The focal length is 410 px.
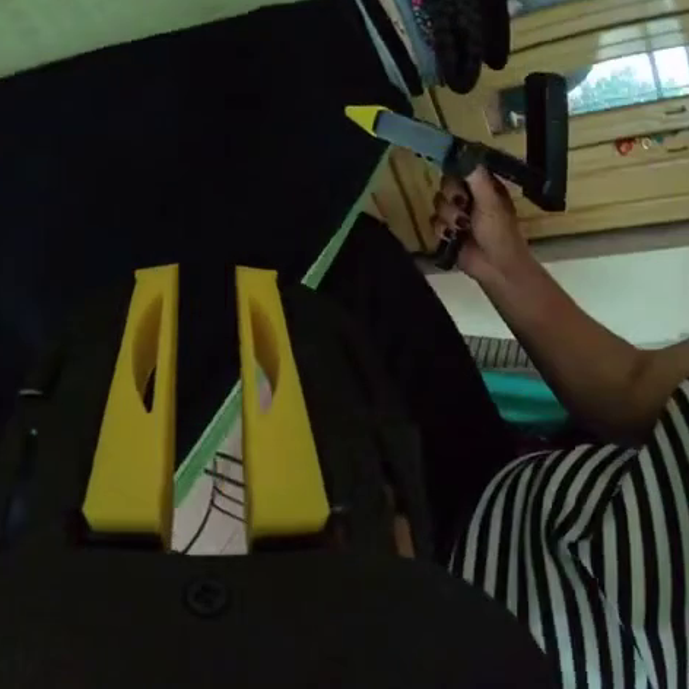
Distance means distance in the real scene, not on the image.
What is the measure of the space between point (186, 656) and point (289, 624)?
0.047 ft

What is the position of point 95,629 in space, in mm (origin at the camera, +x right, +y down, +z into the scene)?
(-29, 40, 41)

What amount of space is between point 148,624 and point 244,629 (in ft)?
0.042

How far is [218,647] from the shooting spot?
0.046 metres

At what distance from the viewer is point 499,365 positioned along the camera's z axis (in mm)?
1370

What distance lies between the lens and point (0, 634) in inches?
1.37

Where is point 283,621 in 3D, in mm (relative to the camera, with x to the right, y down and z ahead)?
(-6, 38, 51)

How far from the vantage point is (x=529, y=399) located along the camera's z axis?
124.2 centimetres

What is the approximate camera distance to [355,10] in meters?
0.631

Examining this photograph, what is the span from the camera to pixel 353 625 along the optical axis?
0.053 metres

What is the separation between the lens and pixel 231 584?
0.052 metres

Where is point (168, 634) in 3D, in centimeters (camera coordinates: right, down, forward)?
(-2.0, 4.0, 4.5)

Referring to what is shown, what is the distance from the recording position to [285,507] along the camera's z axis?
0.070 meters

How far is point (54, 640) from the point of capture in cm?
3.8

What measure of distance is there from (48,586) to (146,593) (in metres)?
0.014
